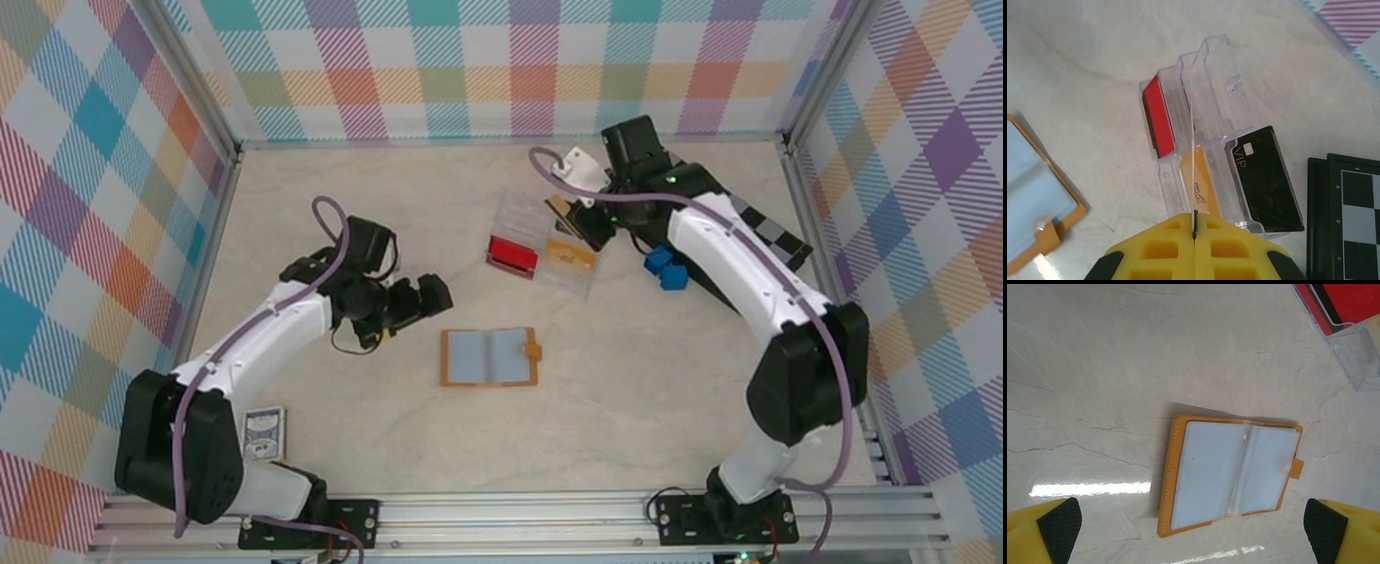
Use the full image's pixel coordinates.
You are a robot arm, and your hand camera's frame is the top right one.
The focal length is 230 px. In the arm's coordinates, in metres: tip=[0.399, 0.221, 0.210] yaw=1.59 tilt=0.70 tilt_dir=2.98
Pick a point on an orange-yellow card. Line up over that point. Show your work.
Orange-yellow card: pixel (1204, 187)
Where the gripper would land: (1169, 205)
Offset right in the picture ≈ 0.031 m
Offset up in the picture ≈ 0.020 m
Picture right, in the arm's axes = (cos(yaw), sin(yaw)) = (cos(1.59), sin(1.59)) = (-0.019, 1.000)
Picture up, in the arm's axes = (-sin(yaw), cos(yaw)) = (-1.000, -0.019)
Move = offset right × picture right + offset up × picture up = 0.031 × (-0.019, 1.000) + 0.020 × (-1.000, -0.019) = (-0.021, 0.031) m
New position = tip + move = (0.399, 0.221) + (-0.021, 0.031) = (0.378, 0.252) m
Distance to move = √((-0.021)² + 0.031²) = 0.037 m
Already lined up (within 0.02 m)? 0.037 ≥ 0.02, so no
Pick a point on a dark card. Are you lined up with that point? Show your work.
Dark card: pixel (1266, 175)
Where the gripper would land: (1169, 205)
Offset right in the picture ≈ 0.081 m
Offset up in the picture ≈ 0.029 m
Picture right, in the arm's axes = (cos(yaw), sin(yaw)) = (cos(1.59), sin(1.59)) = (-0.019, 1.000)
Picture up, in the arm's axes = (-sin(yaw), cos(yaw)) = (-1.000, -0.019)
Move = offset right × picture right + offset up × picture up = 0.081 × (-0.019, 1.000) + 0.029 × (-1.000, -0.019) = (-0.031, 0.080) m
New position = tip + move = (0.399, 0.221) + (-0.031, 0.080) = (0.368, 0.301) m
Distance to move = √((-0.031)² + 0.080²) = 0.086 m
Lined up (within 0.02 m)? 0.086 ≥ 0.02, so no
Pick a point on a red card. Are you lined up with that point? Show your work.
Red card: pixel (1159, 119)
Where the gripper would land: (1169, 205)
Offset right in the picture ≈ -0.014 m
Offset up in the picture ≈ 0.098 m
Picture right, in the arm's axes = (cos(yaw), sin(yaw)) = (cos(1.59), sin(1.59)) = (-0.019, 1.000)
Picture up, in the arm's axes = (-sin(yaw), cos(yaw)) = (-1.000, -0.019)
Move = offset right × picture right + offset up × picture up = -0.014 × (-0.019, 1.000) + 0.098 × (-1.000, -0.019) = (-0.098, -0.016) m
New position = tip + move = (0.399, 0.221) + (-0.098, -0.016) = (0.301, 0.205) m
Distance to move = √((-0.098)² + (-0.016)²) = 0.099 m
Lined up (within 0.02 m)? 0.099 ≥ 0.02, so no
